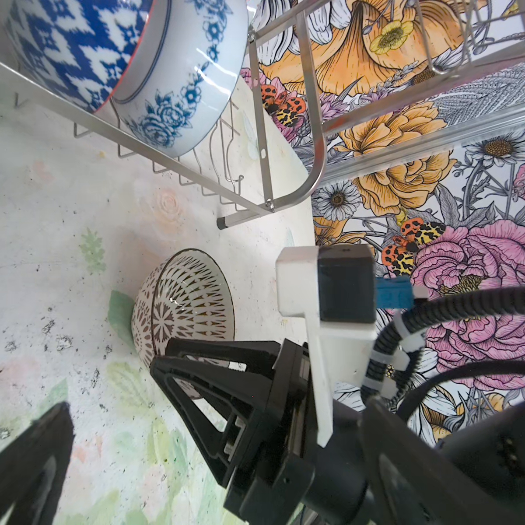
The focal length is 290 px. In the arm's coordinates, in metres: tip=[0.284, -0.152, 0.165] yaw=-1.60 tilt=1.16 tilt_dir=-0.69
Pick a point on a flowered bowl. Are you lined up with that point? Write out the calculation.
Flowered bowl: pixel (178, 82)
Where the gripper would land if lowered vertically: (4, 397)
Error right in the picture ≈ 0.007 m
Error up in the picture ≈ 0.160 m
Picture right, in the arm's axes = (cos(yaw), sin(yaw)) = (cos(-1.60), sin(-1.60)) = (-0.029, -1.000)
Picture up, in the arm's axes = (-sin(yaw), cos(yaw)) = (1.000, -0.029)
Move = error right × picture right + error up × picture up = 0.007 × (-0.029, -1.000) + 0.160 × (1.000, -0.029) = (0.160, -0.012) m
New position = tip + move = (0.284, -0.152) + (0.160, -0.012) = (0.444, -0.164) m
Distance to move = √(0.160² + (-0.012)²) = 0.160 m
Lined up (within 0.02 m)? 0.160 ≥ 0.02, so no
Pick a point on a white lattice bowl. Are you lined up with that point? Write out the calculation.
White lattice bowl: pixel (183, 299)
Where the gripper would land if lowered vertically: (4, 397)
Error right in the picture ≈ 0.133 m
Error up in the picture ≈ 0.074 m
Picture right, in the arm's axes = (cos(yaw), sin(yaw)) = (cos(-1.60), sin(-1.60)) = (-0.029, -1.000)
Picture up, in the arm's axes = (-sin(yaw), cos(yaw)) = (1.000, -0.029)
Move = error right × picture right + error up × picture up = 0.133 × (-0.029, -1.000) + 0.074 × (1.000, -0.029) = (0.070, -0.135) m
New position = tip + move = (0.284, -0.152) + (0.070, -0.135) = (0.354, -0.287) m
Distance to move = √(0.070² + (-0.135)²) = 0.152 m
Lined up (within 0.02 m)? 0.152 ≥ 0.02, so no
